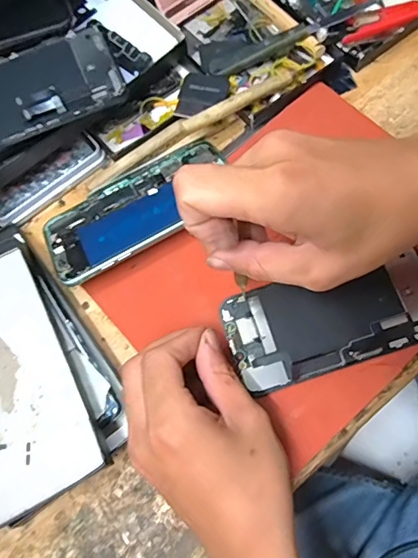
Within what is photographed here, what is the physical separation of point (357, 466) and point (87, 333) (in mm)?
386

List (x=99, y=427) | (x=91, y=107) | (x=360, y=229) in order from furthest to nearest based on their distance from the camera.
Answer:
(x=91, y=107) > (x=99, y=427) > (x=360, y=229)

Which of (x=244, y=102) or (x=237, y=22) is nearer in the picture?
(x=244, y=102)

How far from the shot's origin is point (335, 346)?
306 mm

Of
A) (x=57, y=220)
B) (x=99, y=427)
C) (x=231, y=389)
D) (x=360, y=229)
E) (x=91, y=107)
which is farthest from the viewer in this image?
(x=57, y=220)

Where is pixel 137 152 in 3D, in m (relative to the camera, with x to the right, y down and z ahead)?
(-0.057, -0.100, 0.378)

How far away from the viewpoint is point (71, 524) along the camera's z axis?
29.8 centimetres

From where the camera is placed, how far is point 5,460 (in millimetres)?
300

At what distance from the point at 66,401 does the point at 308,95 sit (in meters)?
0.298

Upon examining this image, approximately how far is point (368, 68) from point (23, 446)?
1.281 ft

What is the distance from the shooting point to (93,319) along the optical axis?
349 millimetres

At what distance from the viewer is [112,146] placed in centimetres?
39.3

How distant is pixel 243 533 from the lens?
23.3cm

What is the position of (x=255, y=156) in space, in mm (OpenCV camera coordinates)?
(23, -59, 224)

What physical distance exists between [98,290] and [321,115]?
0.224 meters

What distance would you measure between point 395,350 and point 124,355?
7.35 inches

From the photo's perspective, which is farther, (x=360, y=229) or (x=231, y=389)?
(x=231, y=389)

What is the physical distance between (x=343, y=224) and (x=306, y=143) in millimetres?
43

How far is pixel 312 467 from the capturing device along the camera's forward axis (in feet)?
0.946

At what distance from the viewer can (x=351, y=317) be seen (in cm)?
31.2

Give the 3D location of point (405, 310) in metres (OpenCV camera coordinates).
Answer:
(0.134, 0.022, 0.308)

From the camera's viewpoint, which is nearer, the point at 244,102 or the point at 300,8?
the point at 244,102

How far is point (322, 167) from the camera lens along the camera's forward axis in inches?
8.38
